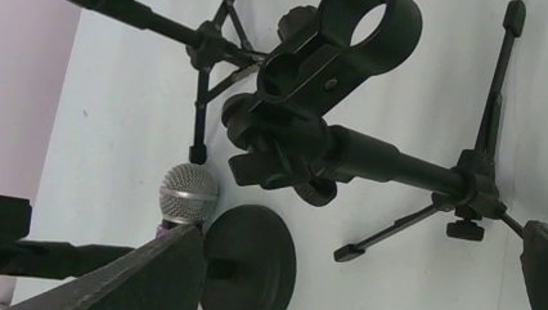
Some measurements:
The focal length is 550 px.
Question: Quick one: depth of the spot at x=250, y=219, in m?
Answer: about 0.470 m

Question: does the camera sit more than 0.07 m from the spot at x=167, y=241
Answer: yes

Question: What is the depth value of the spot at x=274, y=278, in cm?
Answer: about 43.5 cm

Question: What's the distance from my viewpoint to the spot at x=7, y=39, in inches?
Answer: about 32.6 in

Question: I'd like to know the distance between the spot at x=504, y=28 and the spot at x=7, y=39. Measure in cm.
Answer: about 70.7 cm

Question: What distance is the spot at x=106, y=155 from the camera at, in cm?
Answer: about 69.6 cm

